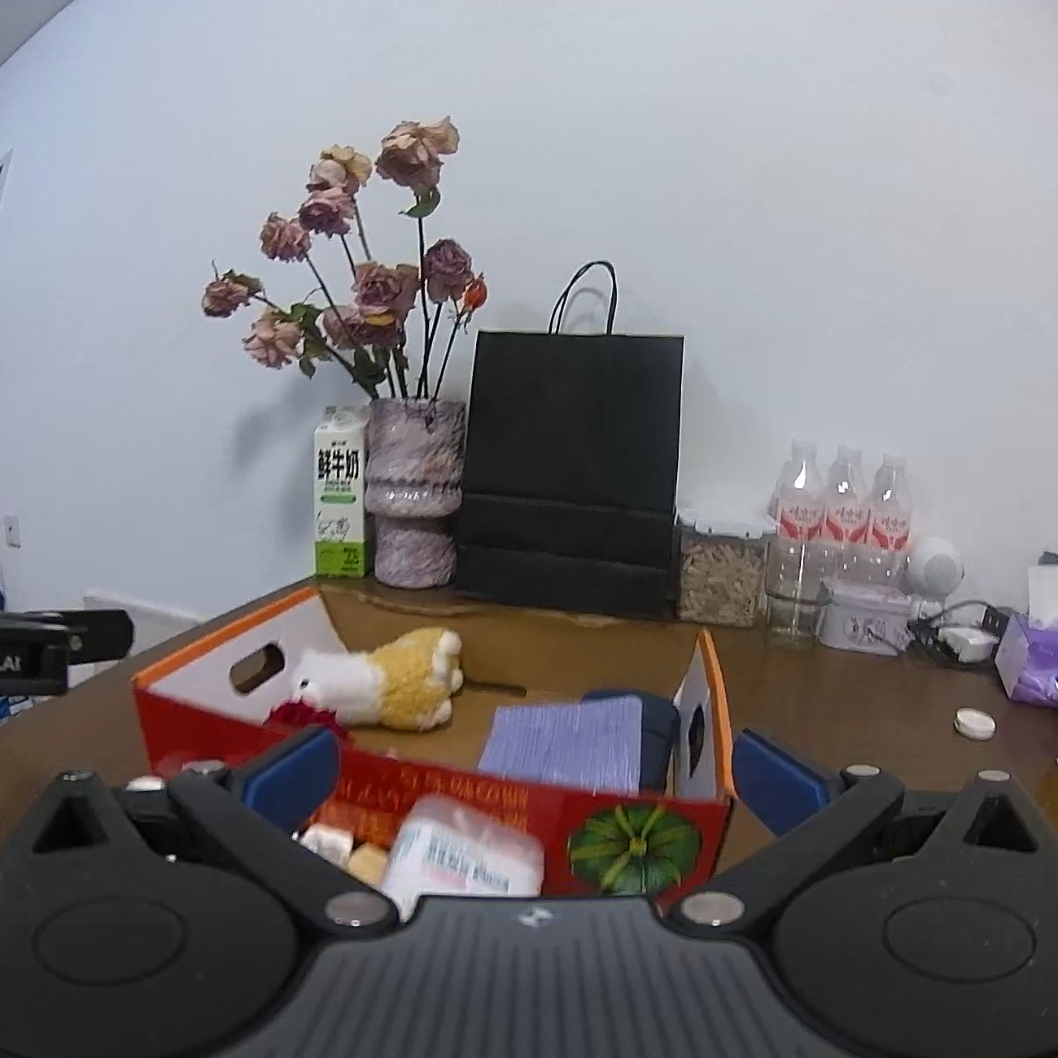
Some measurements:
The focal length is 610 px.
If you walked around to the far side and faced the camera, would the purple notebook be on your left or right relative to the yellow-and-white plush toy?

left

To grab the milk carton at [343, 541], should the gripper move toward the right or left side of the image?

left

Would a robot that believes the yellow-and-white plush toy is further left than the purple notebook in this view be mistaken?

no

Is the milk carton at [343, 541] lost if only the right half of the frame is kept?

yes

